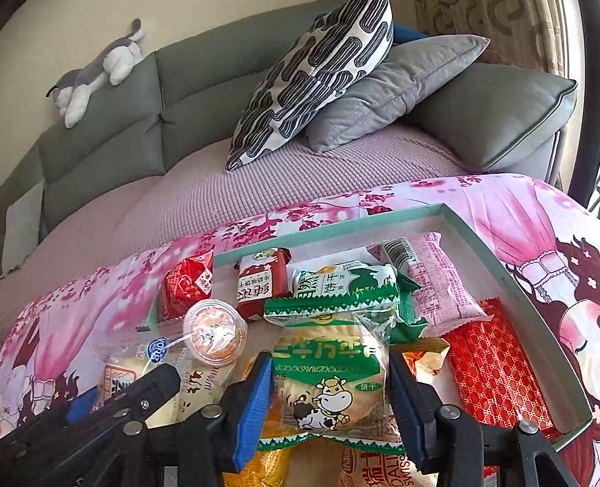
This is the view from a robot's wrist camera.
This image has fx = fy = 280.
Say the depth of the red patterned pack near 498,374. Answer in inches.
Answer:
4.8 inches
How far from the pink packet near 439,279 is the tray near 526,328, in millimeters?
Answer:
76 millimeters
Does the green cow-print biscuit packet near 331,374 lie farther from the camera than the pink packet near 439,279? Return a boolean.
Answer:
False
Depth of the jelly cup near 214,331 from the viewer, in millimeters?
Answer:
180 millimeters
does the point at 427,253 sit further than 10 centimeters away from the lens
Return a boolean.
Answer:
True
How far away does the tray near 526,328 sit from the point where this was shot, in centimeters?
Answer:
13.5 centimeters
